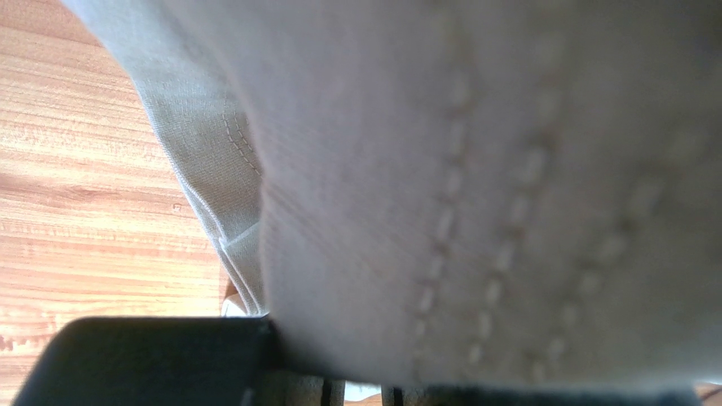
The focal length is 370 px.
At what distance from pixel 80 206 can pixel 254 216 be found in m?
0.059

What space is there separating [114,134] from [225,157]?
1.33 inches

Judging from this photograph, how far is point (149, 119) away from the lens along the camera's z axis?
0.108 m

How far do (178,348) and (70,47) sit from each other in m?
0.105

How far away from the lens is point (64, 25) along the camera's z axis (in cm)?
9.4

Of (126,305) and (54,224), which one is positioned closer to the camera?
(54,224)

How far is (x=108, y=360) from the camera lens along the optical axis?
0.031m

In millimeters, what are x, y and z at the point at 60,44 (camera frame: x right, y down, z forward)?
(-81, -43, 96)

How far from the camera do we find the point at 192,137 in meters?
0.111

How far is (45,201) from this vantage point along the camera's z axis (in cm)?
12.1

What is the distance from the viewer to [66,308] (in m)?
0.150

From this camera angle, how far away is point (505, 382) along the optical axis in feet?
0.101

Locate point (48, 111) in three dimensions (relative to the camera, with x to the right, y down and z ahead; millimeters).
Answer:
(-92, -28, 105)

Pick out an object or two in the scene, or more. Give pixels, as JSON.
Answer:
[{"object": "stitched hem", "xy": [475, 212]}]

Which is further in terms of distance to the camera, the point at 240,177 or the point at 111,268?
the point at 111,268

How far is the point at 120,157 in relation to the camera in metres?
0.116

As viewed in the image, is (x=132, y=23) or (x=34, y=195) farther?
(x=34, y=195)
